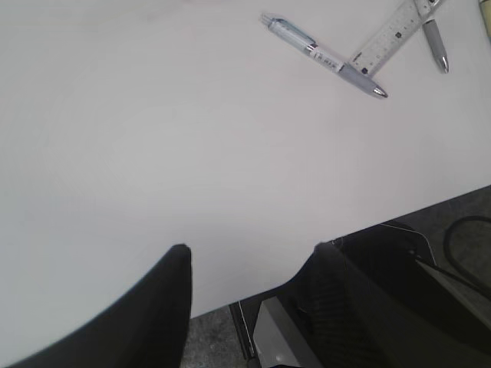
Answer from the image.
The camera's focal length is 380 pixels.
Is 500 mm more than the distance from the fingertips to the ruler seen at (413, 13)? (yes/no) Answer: Yes
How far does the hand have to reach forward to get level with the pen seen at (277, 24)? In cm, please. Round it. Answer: 30
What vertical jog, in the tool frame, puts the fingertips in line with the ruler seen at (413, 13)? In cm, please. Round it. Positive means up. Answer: 8
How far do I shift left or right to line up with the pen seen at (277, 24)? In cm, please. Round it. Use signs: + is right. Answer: 3
